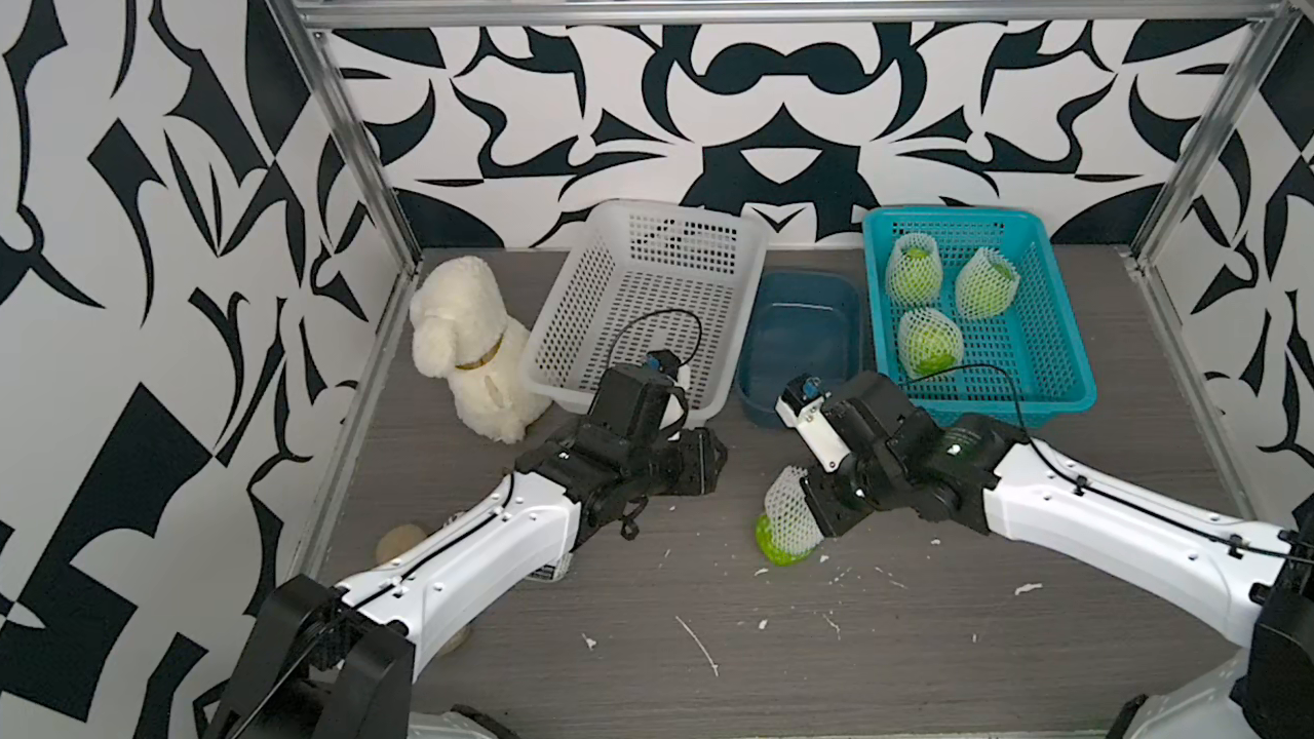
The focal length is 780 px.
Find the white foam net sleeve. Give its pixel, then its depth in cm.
(915, 271), 110.3 cm
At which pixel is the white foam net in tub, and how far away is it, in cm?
(987, 285), 109.7 cm
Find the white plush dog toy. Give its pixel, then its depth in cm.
(460, 333), 88.8 cm
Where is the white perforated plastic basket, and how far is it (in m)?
(677, 283), 1.174 m
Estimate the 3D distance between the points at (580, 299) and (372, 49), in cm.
41.7
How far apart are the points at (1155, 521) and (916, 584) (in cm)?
44.0
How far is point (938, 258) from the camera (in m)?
1.117
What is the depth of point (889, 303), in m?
1.157
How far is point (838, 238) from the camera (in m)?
1.246
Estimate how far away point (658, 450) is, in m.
0.750
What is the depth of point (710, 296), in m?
1.167
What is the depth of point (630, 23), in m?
0.983
